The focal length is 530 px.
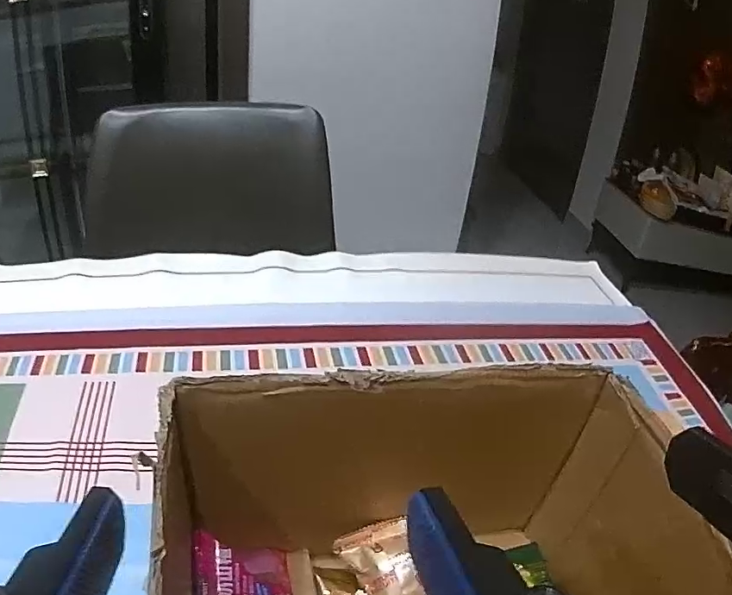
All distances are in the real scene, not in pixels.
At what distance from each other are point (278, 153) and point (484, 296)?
393 millimetres

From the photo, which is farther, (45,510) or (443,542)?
(45,510)

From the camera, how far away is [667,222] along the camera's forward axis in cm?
203.6

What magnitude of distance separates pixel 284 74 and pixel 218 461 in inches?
43.30

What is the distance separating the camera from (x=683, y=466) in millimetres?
118

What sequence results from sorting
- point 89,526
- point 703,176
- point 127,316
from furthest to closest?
point 703,176 > point 127,316 > point 89,526

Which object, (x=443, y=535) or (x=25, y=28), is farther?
(x=25, y=28)

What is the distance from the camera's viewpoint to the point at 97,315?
472 mm

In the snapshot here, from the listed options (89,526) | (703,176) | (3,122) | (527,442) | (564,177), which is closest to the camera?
(89,526)

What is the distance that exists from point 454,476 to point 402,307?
0.283 meters

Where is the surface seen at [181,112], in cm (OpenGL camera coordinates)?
(-27.2, 29.3, -75.1)

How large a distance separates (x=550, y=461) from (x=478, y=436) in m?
0.066

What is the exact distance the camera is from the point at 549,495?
1.025ft

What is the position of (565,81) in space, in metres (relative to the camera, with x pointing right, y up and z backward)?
(1.178, 1.241, -2.726)

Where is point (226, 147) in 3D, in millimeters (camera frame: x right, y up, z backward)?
(-205, 234, -771)

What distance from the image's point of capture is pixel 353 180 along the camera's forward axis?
1.340 m

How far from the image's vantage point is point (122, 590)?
0.256m

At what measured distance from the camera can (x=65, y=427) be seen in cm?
35.1

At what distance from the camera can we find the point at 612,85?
2.276 meters

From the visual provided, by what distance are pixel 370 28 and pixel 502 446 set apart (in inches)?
43.55

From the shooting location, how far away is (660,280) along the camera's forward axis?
232.5cm

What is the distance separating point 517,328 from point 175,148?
0.555 m

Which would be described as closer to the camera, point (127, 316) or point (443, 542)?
point (443, 542)
